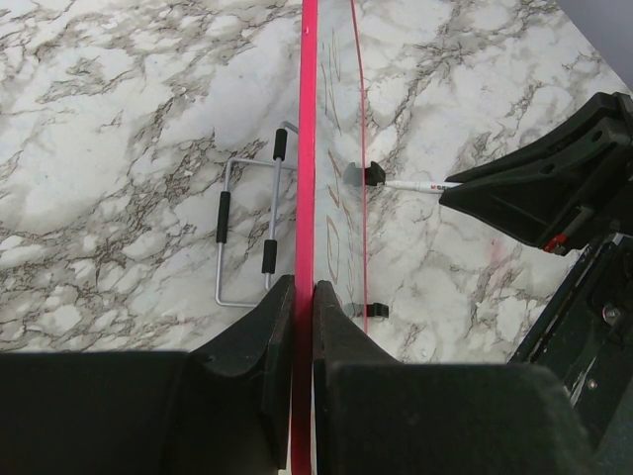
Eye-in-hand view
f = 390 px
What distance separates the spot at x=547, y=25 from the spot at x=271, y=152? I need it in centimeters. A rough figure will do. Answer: about 52 centimeters
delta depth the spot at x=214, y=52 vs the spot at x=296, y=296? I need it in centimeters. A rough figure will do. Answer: about 31 centimeters
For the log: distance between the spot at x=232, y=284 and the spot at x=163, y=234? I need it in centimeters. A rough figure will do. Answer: about 8 centimeters
